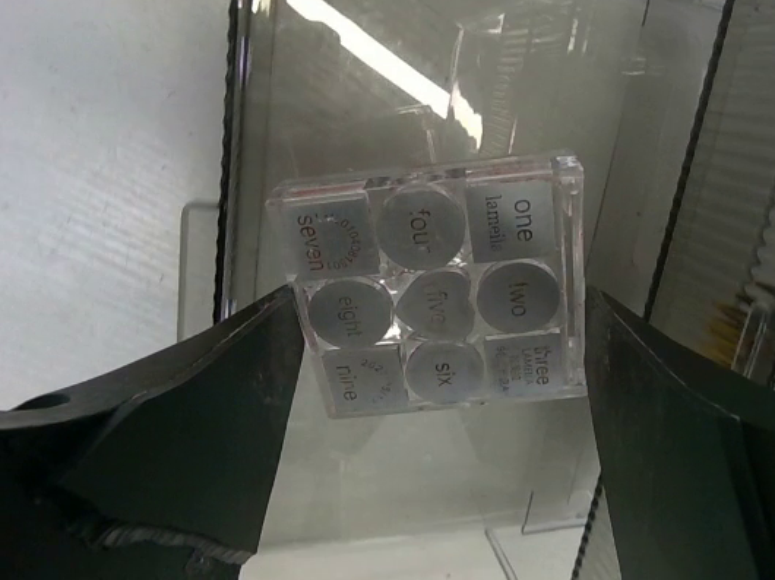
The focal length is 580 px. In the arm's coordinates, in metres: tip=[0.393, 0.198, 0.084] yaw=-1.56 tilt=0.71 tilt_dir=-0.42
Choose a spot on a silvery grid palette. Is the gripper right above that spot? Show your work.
Silvery grid palette: pixel (433, 303)
Spot straight below the gripper: (444, 301)
Offset right in the image ≈ -0.006 m
Offset up in the image ≈ 0.004 m
Image right, in the arm's axes = (cos(yaw), sin(yaw)) = (cos(-1.56), sin(-1.56)) = (0.011, -1.000)
Image up, in the arm's axes = (-sin(yaw), cos(yaw)) = (1.000, 0.011)
Move = offset right × image right + offset up × image up = -0.006 × (0.011, -1.000) + 0.004 × (1.000, 0.011) = (0.004, 0.006) m
New position = tip + move = (0.393, 0.198) + (0.004, 0.006) = (0.397, 0.204) m
Length of the move = √(0.004² + 0.006²) = 0.007 m
Lined up (within 0.02 m)? 0.007 < 0.02, so yes
